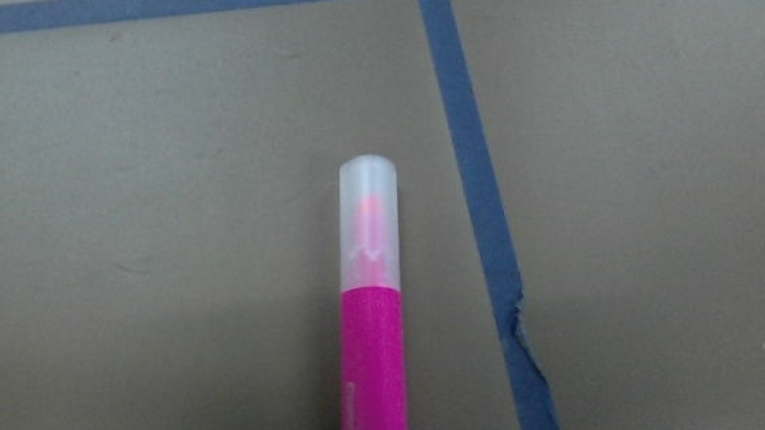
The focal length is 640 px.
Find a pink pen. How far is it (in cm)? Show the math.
Location: (372, 355)
Edge pixels: (342, 374), (402, 371)
Size in the image = √((402 - 342)² + (374 - 371)²) = 60 px
Physical size ≈ 1.4 cm
Distance from the camera = focal length · physical size / size in the image = 640 · 1.4 / 60 = 14.9 cm
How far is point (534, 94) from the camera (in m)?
0.191
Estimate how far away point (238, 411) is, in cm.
16.1
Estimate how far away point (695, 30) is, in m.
0.201
